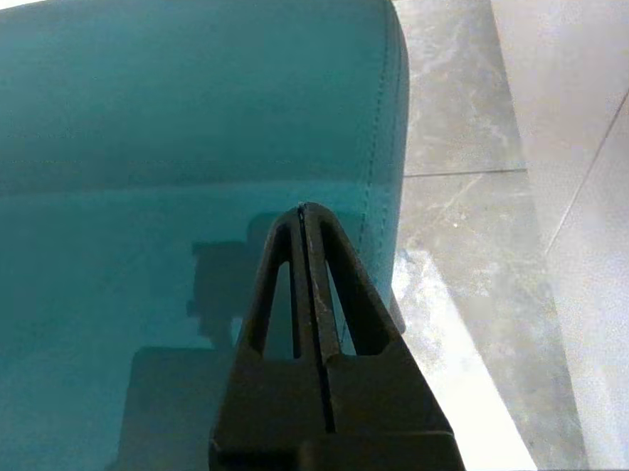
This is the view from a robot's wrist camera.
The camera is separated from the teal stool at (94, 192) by 19 cm.
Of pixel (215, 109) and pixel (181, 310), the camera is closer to pixel (181, 310).
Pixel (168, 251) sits 18 cm from the camera.
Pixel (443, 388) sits 72 cm from the camera.
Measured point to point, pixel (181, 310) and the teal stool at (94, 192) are 7 cm apart.
